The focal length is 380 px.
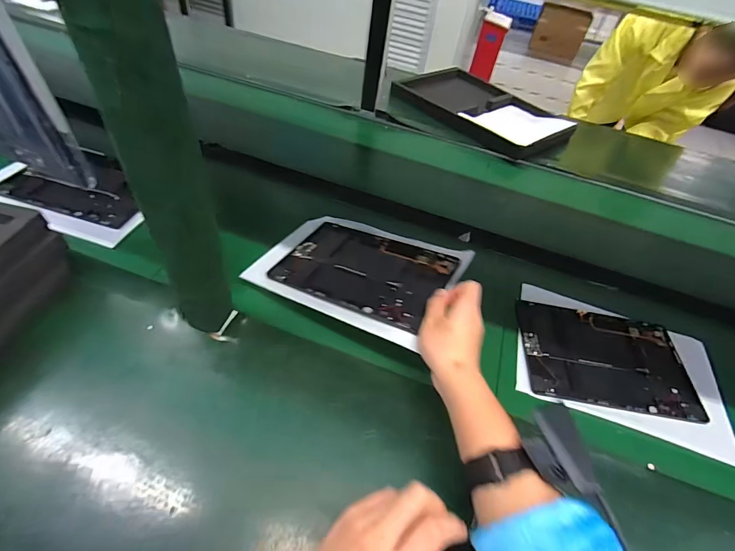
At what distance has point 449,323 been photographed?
420 mm

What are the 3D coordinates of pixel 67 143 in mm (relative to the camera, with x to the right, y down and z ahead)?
(-303, -133, 378)

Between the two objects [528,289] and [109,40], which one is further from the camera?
[528,289]

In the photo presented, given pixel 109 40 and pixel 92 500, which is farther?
pixel 92 500

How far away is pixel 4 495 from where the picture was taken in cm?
36.8

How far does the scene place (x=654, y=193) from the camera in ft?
4.89

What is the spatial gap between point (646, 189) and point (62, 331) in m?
1.87

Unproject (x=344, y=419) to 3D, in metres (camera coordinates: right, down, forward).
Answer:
(-0.027, 0.169, 0.442)

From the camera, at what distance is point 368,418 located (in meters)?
0.45

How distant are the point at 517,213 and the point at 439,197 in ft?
0.76

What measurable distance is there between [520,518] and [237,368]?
1.108ft

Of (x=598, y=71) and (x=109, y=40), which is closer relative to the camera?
(x=109, y=40)

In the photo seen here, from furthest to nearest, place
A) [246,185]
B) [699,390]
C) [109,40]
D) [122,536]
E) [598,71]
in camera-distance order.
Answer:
[598,71] → [246,185] → [699,390] → [122,536] → [109,40]

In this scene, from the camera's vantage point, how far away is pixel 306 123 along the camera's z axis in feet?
3.40

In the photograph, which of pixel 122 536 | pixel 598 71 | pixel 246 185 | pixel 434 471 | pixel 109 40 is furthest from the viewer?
pixel 598 71

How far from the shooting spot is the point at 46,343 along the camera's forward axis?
47.4 centimetres

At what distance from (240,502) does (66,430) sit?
20.6cm

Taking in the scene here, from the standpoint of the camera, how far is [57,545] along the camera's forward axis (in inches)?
13.52

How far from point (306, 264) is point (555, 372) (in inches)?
15.27

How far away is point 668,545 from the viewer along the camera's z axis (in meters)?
0.41

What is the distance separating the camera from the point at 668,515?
0.42 meters

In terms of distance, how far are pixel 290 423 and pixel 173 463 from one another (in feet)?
0.41

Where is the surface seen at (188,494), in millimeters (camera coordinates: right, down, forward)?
(-180, 220, 376)
